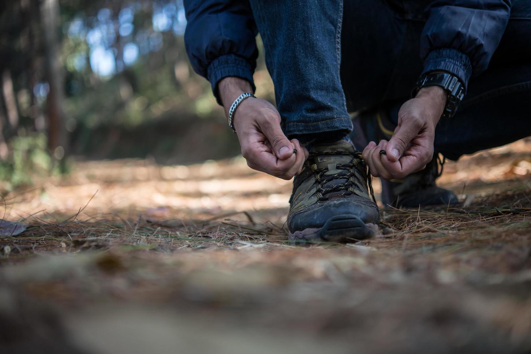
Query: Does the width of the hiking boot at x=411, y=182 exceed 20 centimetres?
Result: no
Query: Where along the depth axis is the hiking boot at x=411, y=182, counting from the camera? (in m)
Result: 0.842 metres
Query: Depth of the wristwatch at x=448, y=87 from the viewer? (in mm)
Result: 658 millimetres
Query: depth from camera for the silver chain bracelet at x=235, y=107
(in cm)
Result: 66.6 centimetres
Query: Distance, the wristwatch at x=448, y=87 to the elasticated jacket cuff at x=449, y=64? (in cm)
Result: 3.4 centimetres
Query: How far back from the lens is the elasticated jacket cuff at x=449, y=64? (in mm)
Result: 664 millimetres
